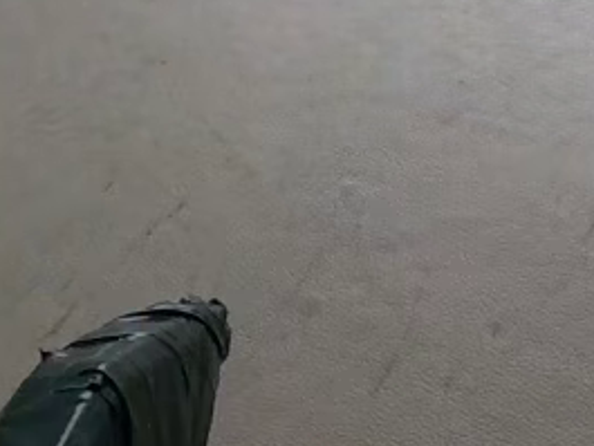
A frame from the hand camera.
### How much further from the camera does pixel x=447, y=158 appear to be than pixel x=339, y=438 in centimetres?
Pixel x=447, y=158 sits 3.3 centimeters further back.

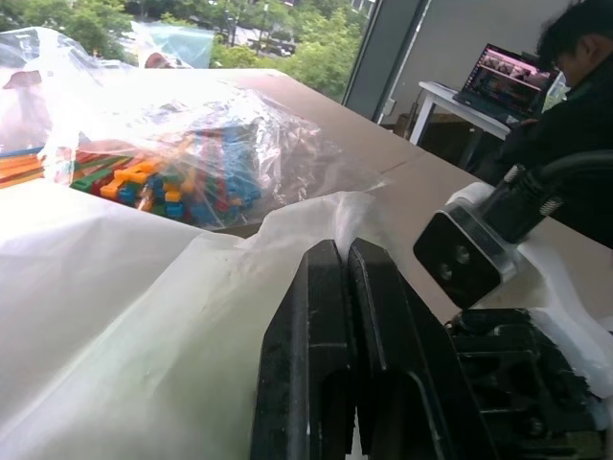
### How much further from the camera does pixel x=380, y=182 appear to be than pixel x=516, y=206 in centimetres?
Pixel x=380, y=182 sits 30.6 centimeters further back.

